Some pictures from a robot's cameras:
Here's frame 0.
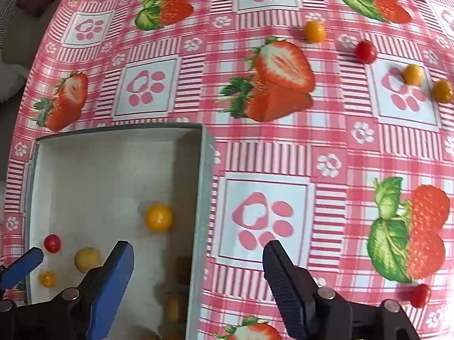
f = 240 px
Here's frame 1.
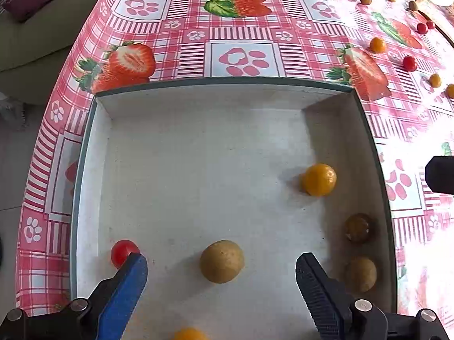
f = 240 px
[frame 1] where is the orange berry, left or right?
Right

